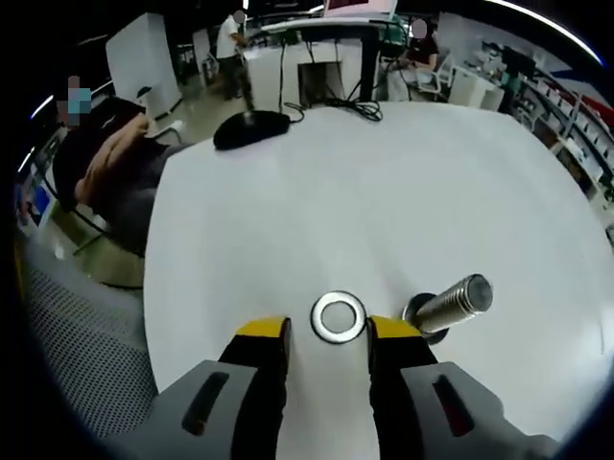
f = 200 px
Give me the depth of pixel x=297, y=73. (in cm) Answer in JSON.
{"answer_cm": 142.3}
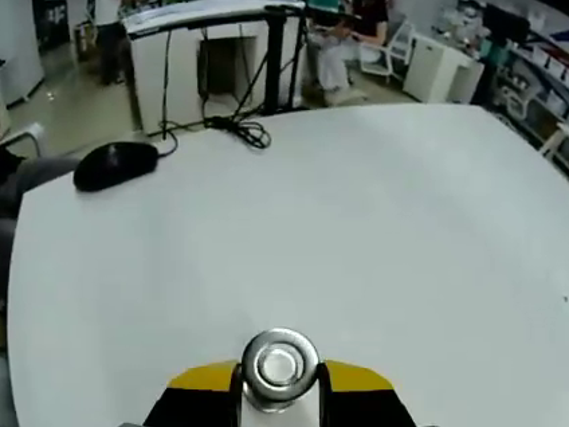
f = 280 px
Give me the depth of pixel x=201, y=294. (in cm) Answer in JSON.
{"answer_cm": 21.2}
